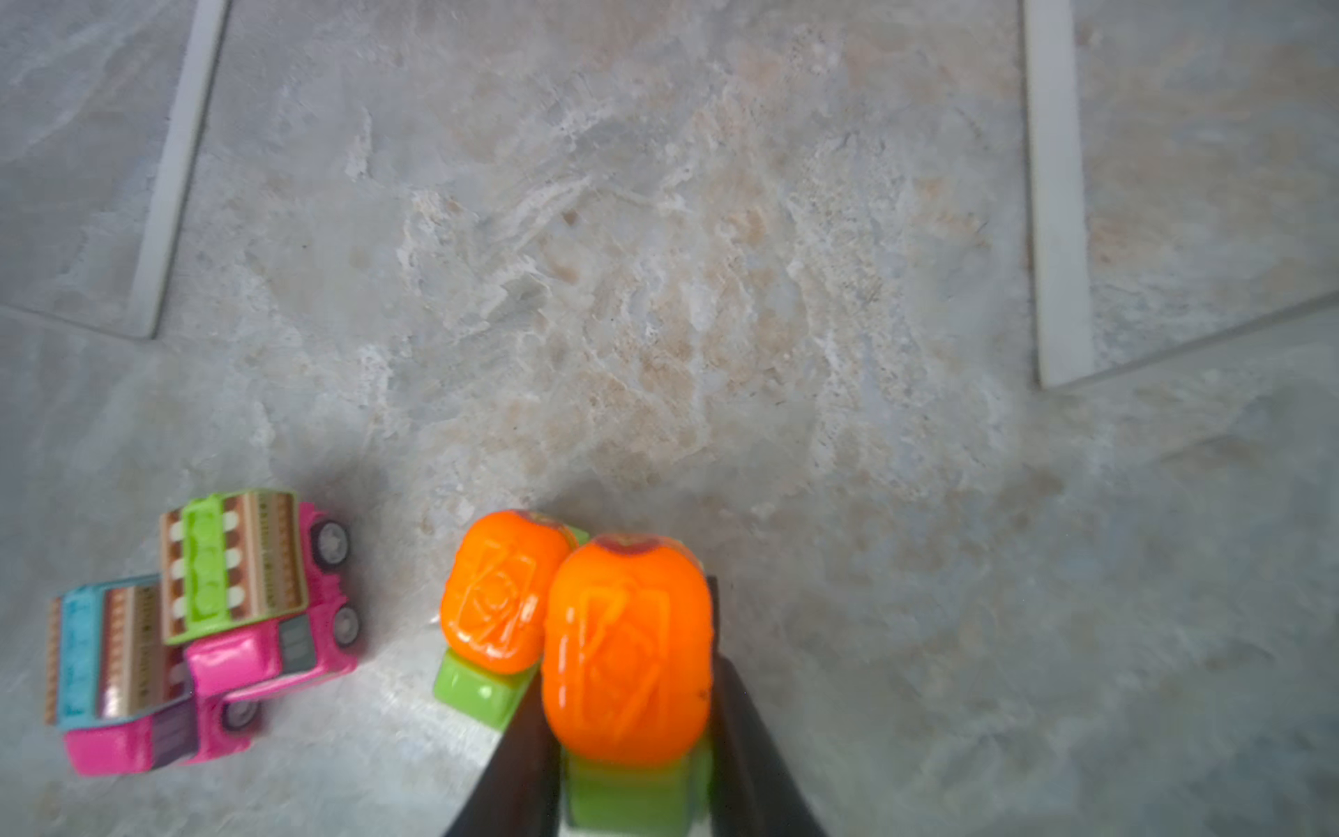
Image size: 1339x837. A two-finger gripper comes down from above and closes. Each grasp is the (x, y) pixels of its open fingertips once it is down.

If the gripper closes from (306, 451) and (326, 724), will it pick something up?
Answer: Yes

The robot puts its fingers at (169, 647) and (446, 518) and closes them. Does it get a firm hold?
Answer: No

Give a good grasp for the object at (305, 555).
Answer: [[296, 458], [305, 723]]

